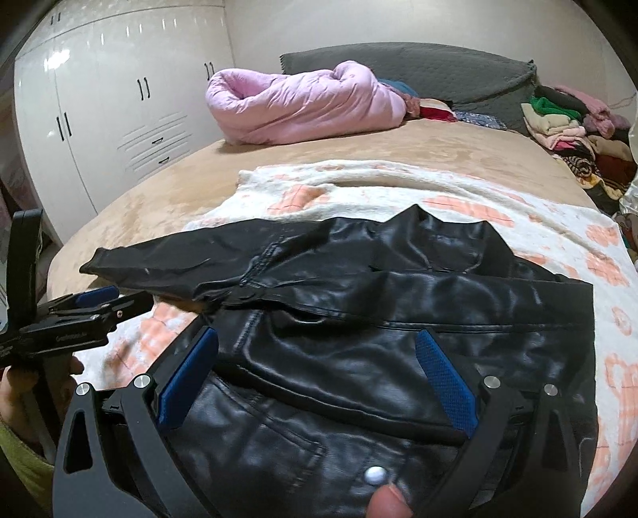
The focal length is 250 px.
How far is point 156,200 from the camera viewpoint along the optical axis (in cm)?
66.2

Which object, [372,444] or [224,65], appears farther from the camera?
[224,65]

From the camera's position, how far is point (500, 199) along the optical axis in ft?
1.274

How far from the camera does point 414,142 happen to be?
77.3cm

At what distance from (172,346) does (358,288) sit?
206 mm

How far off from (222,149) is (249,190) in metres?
0.767

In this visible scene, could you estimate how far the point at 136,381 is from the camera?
6.1 cm

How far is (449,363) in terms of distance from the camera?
0.078m

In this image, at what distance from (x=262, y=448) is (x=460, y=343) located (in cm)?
19.3

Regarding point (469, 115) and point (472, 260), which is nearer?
point (472, 260)

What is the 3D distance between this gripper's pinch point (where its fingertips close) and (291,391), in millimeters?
85

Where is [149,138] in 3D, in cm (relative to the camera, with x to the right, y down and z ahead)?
(-146.3, -107.9, 156.2)

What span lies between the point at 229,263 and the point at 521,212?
53.6cm

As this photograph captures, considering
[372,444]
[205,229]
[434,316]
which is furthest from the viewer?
[205,229]

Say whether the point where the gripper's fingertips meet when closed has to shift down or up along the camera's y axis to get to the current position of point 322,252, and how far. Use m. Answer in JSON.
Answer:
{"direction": "up", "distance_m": 0.049}

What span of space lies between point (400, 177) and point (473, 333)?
362mm

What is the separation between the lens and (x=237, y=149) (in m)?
1.000

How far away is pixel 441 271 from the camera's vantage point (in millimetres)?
258

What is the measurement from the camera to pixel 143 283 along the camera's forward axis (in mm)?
297

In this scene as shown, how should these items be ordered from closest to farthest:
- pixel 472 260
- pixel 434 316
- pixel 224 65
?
pixel 434 316 < pixel 472 260 < pixel 224 65

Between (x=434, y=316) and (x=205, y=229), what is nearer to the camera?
(x=434, y=316)

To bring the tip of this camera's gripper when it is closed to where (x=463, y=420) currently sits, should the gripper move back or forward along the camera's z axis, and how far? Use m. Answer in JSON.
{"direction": "back", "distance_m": 0.073}

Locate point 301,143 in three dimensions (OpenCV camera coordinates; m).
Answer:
(-0.061, -0.464, 0.881)

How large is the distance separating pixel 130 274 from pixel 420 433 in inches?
16.93

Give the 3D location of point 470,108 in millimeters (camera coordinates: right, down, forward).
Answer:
(1101, -1104, 1237)

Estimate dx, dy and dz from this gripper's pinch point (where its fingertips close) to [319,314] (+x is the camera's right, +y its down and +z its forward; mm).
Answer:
(1, 11, 85)

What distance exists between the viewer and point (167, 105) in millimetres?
1576
